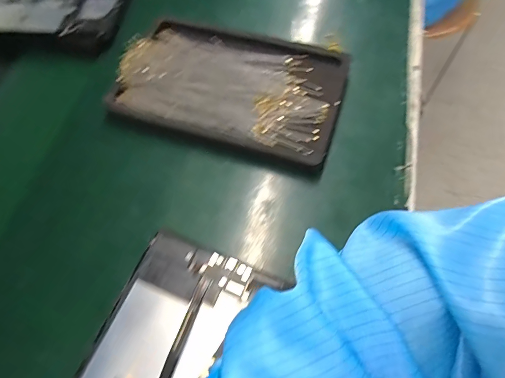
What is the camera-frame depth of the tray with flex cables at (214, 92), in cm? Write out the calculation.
Edges: (122, 55), (338, 115)
Physical span parallel to the image plane ≈ 25.1 cm
Span in pixels = √((338 − 122)² + (115 − 55)²) = 224 px
Focal length ≈ 350 px
Depth = focal length × physical span / span in pixels = 350 × 25.1 / 224 = 39.2 cm
